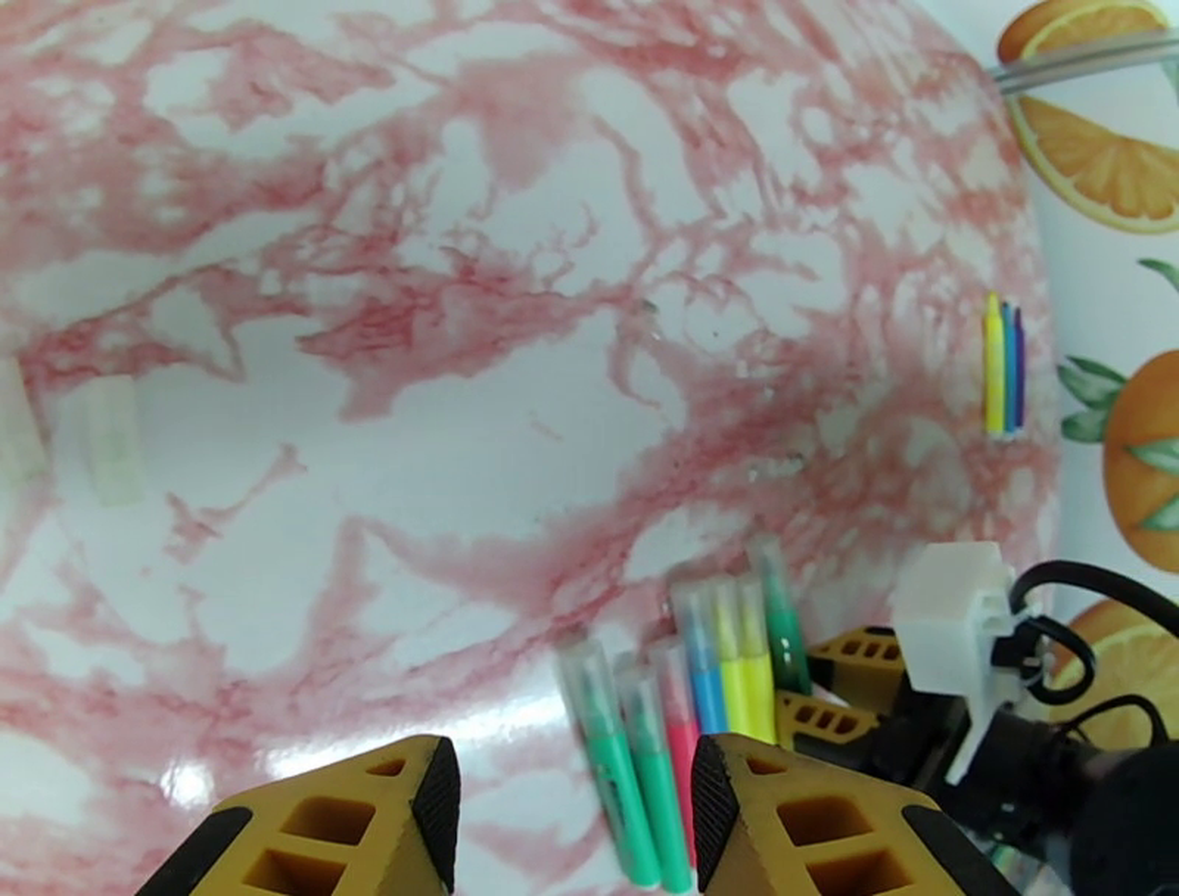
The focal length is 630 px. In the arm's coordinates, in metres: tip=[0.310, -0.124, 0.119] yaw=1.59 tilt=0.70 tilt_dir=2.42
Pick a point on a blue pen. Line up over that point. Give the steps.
Blue pen: pixel (690, 599)
Where the gripper would land: (403, 613)
Gap right in the picture ≈ 0.116 m
Gap up in the picture ≈ -0.006 m (measured in the arm's xy plane; from this camera angle, the point appears above the landing spot)
Picture right, in the arm's axes = (cos(yaw), sin(yaw)) = (cos(1.59), sin(1.59)) = (-0.019, 1.000)
Picture up, in the arm's axes = (-sin(yaw), cos(yaw)) = (-1.000, -0.019)
Move = gap right × picture right + gap up × picture up = 0.116 × (-0.019, 1.000) + (-0.006) × (-1.000, -0.019) = (0.004, 0.116) m
Target = tip + move = (0.310, -0.124) + (0.004, 0.116) = (0.314, -0.008) m
Distance to move = √(0.004² + 0.116²) = 0.116 m
Lined up already (within 0.02 m)? 0.116 ≥ 0.02, so no
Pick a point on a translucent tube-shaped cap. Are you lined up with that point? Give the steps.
Translucent tube-shaped cap: pixel (587, 677)
Where the gripper would land: (403, 613)
Gap right in the picture ≈ 0.068 m
Gap up in the picture ≈ -0.031 m
Picture right, in the arm's axes = (cos(yaw), sin(yaw)) = (cos(1.59), sin(1.59)) = (-0.019, 1.000)
Picture up, in the arm's axes = (-sin(yaw), cos(yaw)) = (-1.000, -0.019)
Move = gap right × picture right + gap up × picture up = 0.068 × (-0.019, 1.000) + (-0.031) × (-1.000, -0.019) = (0.030, 0.069) m
Target = tip + move = (0.310, -0.124) + (0.030, 0.069) = (0.340, -0.055) m
Distance to move = √(0.030² + 0.069²) = 0.075 m
Lined up (within 0.02 m)? 0.075 ≥ 0.02, so no
